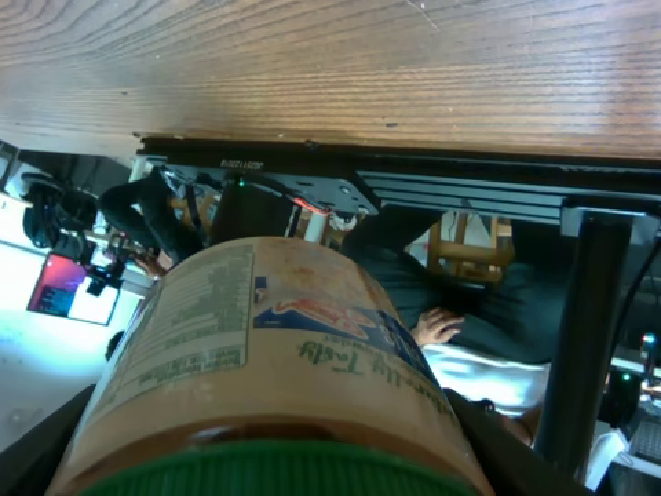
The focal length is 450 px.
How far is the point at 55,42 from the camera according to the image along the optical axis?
0.968 ft

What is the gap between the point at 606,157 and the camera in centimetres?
25.1

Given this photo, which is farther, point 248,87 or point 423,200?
point 423,200

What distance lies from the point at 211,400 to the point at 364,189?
0.958ft

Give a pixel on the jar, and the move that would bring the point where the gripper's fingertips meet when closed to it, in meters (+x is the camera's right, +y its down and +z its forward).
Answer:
(274, 343), offset (0.002, -0.019, -0.024)

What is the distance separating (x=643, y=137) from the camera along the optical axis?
226 millimetres

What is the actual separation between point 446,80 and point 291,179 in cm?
16.1

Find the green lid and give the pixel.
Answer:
[274, 478]

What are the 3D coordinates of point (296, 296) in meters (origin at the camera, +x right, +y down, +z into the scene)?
(-0.006, 0.009, 0.082)

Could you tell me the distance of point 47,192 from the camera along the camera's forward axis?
3.515m

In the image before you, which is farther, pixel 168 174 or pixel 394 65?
pixel 168 174

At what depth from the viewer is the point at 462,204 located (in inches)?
12.90

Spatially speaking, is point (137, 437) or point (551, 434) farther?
point (551, 434)

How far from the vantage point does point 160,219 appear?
196.7 centimetres

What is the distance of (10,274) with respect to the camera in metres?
3.543

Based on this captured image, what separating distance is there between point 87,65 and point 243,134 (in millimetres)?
128

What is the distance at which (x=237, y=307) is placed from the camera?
7.8 centimetres

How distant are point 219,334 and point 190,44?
0.764 ft

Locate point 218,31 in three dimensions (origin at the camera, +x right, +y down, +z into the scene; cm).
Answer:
(-6.0, -11.6, 23.2)
